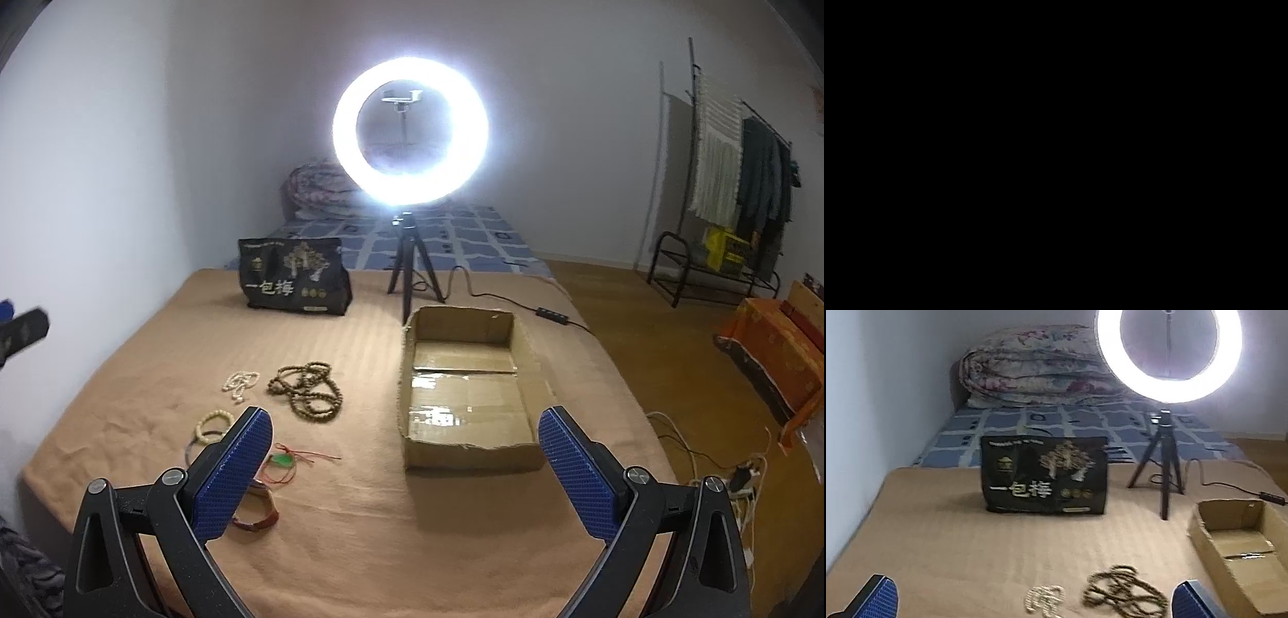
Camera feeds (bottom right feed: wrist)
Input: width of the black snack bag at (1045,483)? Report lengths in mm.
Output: 144
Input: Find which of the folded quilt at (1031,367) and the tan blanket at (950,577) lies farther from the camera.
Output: folded quilt
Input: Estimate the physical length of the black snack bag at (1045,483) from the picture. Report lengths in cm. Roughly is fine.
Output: 23
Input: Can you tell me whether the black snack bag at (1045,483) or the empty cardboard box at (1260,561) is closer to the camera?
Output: empty cardboard box
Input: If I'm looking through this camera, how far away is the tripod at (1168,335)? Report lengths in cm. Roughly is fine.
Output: 49
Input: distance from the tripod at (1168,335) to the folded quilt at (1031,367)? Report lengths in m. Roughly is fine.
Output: 0.84
